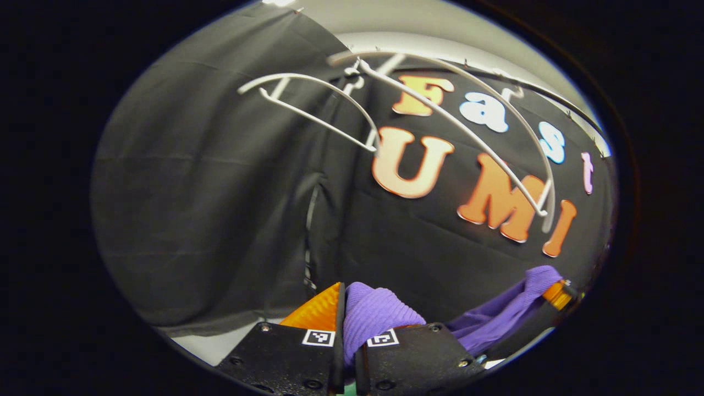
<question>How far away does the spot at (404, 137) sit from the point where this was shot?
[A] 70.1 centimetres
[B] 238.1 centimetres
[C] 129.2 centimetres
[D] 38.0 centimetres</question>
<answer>A</answer>
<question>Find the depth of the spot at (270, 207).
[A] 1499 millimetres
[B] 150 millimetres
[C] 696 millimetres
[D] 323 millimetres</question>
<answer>C</answer>
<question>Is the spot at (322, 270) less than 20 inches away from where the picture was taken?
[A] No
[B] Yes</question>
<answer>A</answer>
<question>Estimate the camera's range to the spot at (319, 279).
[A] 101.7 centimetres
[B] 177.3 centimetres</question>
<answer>A</answer>
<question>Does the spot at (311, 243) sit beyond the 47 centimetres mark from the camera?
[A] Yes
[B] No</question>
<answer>A</answer>
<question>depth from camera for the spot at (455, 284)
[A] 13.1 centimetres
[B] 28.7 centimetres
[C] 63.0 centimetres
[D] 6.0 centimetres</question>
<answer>C</answer>
